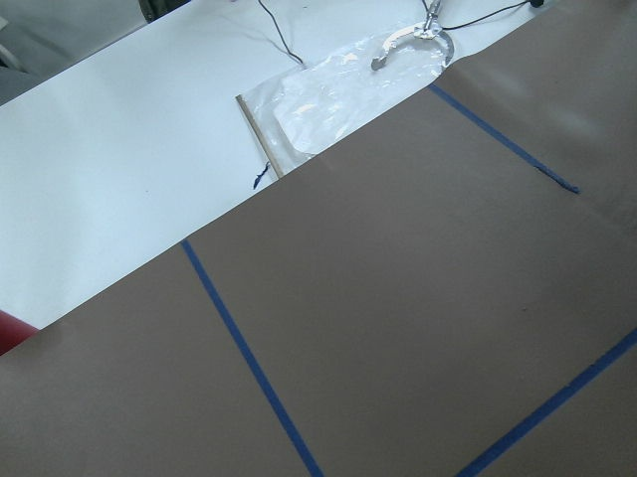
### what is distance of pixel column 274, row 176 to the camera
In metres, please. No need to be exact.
0.75 metres

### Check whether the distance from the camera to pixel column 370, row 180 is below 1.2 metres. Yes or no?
yes

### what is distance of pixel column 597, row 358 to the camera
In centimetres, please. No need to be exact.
43 centimetres

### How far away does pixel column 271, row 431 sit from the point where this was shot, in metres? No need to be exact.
0.45 metres

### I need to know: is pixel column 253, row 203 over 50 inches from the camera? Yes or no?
no

